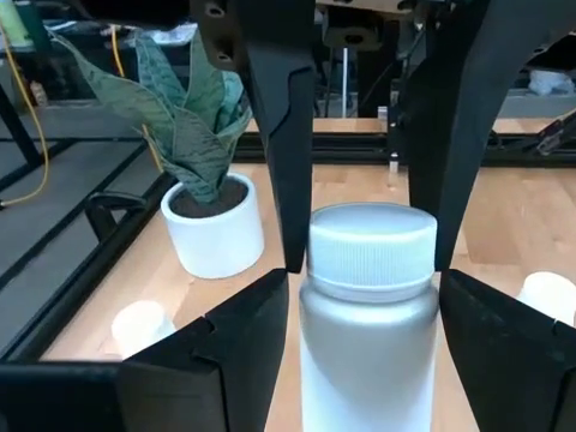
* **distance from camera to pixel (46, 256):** 1760 mm.
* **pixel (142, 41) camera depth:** 330 mm.
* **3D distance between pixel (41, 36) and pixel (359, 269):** 2158 mm.
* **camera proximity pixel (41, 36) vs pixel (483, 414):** Pixel (483, 414).
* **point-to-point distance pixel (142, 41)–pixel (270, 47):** 278 mm.
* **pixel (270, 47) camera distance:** 99 mm.
